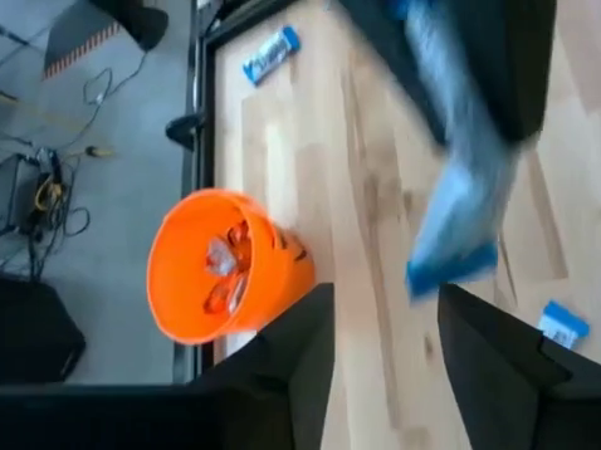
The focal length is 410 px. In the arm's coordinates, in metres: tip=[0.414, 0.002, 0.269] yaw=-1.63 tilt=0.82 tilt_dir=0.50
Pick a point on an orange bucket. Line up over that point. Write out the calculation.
Orange bucket: pixel (200, 312)
Spot straight below the gripper: (528, 344)
Error right in the picture ≈ -0.305 m
Error up in the picture ≈ 0.037 m
Picture right, in the arm's axes = (cos(yaw), sin(yaw)) = (cos(-1.63), sin(-1.63)) = (-0.059, -0.998)
Picture up, in the arm's axes = (-sin(yaw), cos(yaw)) = (0.998, -0.059)
Move = error right · picture right + error up · picture up = -0.305 · (-0.059, -0.998) + 0.037 · (0.998, -0.059) = (0.055, 0.302) m
Target = tip + move = (0.414, 0.002) + (0.055, 0.302) = (0.469, 0.304) m
Distance to move = √(0.055² + 0.302²) = 0.307 m
Lined up before moving (within 0.02 m)? 0.307 ≥ 0.02, so no
